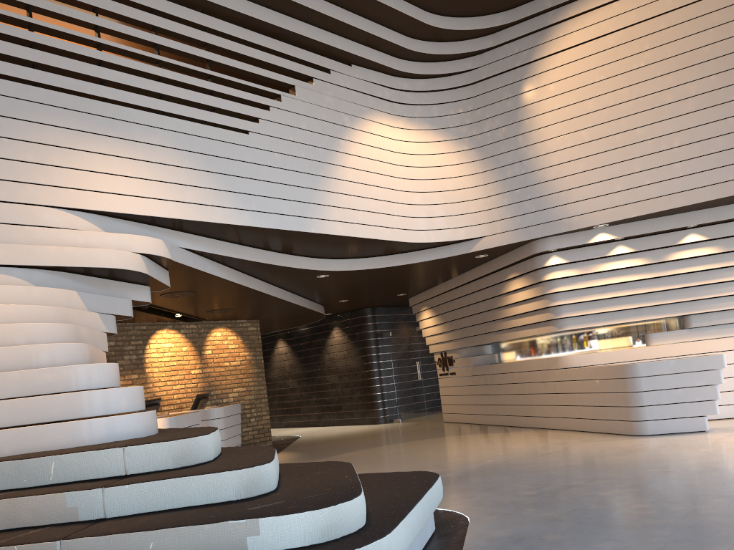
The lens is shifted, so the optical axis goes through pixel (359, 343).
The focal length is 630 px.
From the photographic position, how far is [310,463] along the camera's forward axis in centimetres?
463

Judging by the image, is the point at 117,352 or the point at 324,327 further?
the point at 324,327

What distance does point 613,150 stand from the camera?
792cm

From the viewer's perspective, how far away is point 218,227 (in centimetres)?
671

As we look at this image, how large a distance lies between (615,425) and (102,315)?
632 cm

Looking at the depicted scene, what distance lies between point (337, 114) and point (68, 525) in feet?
20.3

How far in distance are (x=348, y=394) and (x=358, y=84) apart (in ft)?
26.8

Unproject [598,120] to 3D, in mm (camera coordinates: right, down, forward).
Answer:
(3031, -2824, 8008)

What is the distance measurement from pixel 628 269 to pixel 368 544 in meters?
6.89

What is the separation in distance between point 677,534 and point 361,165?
5.91 metres

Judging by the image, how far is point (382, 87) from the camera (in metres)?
8.61

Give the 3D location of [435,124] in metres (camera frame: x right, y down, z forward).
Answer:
(1.08, -3.10, 8.97)

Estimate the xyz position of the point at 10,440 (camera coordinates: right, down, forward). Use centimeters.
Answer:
(-211, 59, 382)

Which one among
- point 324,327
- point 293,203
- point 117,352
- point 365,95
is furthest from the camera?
point 324,327

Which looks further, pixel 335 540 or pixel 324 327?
pixel 324 327

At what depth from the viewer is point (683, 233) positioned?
320 inches

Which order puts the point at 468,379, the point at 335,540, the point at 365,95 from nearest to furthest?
the point at 335,540
the point at 365,95
the point at 468,379

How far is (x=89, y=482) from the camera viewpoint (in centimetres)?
352

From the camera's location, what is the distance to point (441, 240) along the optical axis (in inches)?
349

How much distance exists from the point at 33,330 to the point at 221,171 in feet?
9.37

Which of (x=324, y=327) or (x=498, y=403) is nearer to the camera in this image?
(x=498, y=403)

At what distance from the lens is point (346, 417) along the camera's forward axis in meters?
15.1

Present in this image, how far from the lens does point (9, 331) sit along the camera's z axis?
443 cm
